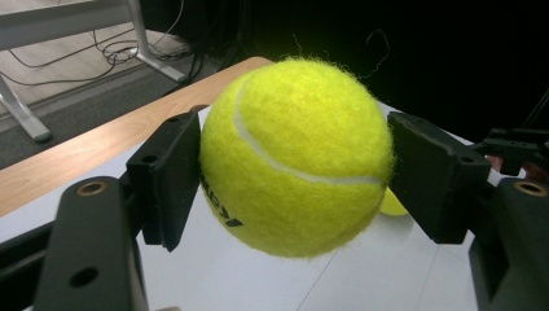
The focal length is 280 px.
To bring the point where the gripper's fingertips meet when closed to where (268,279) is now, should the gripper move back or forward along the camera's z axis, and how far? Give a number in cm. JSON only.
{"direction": "forward", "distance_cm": 17.6}

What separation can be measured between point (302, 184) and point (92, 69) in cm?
212.8

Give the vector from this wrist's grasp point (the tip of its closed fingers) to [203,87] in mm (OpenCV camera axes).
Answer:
(-146, -132, 455)

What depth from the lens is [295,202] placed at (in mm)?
64

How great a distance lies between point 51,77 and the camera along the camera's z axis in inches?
64.85

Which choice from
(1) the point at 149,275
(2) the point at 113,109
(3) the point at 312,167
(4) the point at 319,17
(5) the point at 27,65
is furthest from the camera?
(5) the point at 27,65

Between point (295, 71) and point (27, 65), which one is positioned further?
point (27, 65)

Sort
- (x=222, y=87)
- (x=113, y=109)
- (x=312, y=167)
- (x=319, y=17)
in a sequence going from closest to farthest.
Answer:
(x=312, y=167)
(x=222, y=87)
(x=319, y=17)
(x=113, y=109)

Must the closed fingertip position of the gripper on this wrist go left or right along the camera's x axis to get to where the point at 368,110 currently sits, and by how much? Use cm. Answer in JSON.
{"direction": "right", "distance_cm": 2.0}

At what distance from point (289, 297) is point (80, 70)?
2022mm

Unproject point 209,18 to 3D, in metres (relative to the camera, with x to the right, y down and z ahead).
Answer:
(-0.394, -0.829, 1.694)

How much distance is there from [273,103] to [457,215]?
0.058 meters

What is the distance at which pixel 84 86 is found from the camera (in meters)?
1.624

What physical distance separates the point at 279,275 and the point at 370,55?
1064 millimetres

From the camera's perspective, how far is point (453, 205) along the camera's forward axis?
0.241 ft

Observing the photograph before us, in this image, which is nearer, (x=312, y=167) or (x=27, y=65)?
(x=312, y=167)

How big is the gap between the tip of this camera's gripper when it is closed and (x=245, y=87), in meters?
0.040

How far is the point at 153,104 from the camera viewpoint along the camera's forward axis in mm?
505

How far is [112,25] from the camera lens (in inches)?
64.72

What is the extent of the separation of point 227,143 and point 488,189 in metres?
0.068

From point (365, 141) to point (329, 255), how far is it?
27.0 cm

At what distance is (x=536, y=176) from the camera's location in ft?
1.066

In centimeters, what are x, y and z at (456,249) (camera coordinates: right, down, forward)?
(21.7, 11.2, 33.2)

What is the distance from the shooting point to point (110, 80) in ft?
5.550

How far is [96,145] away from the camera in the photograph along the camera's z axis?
418 mm

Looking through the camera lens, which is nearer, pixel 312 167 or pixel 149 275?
pixel 312 167

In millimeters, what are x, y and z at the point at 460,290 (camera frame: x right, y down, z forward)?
(198, 144, 297)
